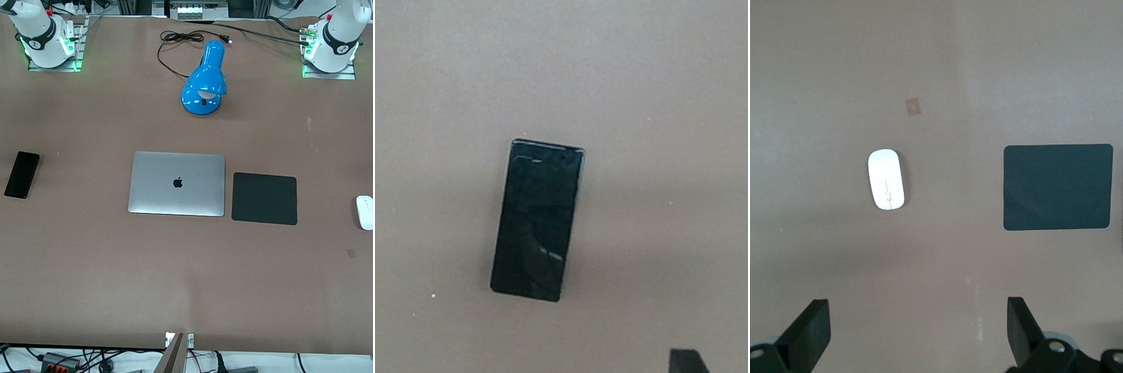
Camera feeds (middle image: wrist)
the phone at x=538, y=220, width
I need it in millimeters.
71 mm
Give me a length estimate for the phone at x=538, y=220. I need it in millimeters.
156 mm
